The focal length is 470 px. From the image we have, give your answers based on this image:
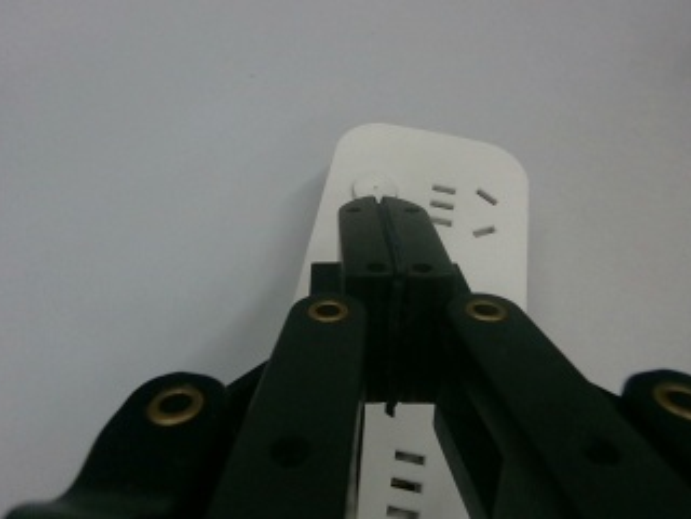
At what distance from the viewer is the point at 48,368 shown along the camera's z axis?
0.513 ft

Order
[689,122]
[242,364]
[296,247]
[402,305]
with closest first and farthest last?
[402,305] → [242,364] → [296,247] → [689,122]

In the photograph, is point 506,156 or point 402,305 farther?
point 506,156

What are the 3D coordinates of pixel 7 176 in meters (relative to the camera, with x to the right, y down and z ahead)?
(-0.142, -0.035, 0.195)

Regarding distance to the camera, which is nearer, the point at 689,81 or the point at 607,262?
the point at 607,262

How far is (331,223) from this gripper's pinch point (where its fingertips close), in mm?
47

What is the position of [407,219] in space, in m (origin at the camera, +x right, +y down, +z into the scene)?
(0.014, -0.009, 0.105)

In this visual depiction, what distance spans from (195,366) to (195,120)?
0.379 feet

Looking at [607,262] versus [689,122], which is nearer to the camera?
[607,262]

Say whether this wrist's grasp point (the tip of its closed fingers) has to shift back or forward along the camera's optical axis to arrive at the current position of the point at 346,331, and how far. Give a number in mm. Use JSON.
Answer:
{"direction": "back", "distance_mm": 36}

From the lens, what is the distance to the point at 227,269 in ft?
0.577

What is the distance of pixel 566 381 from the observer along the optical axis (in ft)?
0.201

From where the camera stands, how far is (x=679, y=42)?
25.4 cm

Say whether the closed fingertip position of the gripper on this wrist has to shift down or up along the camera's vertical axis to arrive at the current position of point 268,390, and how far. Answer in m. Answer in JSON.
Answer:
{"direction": "down", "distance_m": 0.021}

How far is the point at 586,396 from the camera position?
0.059 metres

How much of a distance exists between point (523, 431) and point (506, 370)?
1.1cm

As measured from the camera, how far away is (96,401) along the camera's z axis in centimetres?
15.1

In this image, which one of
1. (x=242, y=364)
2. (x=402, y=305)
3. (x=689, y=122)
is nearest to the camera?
(x=402, y=305)

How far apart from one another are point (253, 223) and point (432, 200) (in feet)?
0.234

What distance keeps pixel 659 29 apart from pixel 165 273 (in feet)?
0.948

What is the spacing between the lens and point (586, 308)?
175 millimetres

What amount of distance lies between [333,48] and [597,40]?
0.470ft

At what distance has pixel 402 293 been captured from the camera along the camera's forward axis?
84mm

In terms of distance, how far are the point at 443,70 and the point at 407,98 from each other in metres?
0.029

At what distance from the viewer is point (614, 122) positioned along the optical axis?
22.3cm

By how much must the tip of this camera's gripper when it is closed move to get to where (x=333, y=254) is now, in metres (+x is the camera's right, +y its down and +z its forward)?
(-0.008, 0.003, 0.037)

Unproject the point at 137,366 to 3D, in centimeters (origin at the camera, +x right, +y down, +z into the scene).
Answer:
(-7.0, 3.6, 15.7)
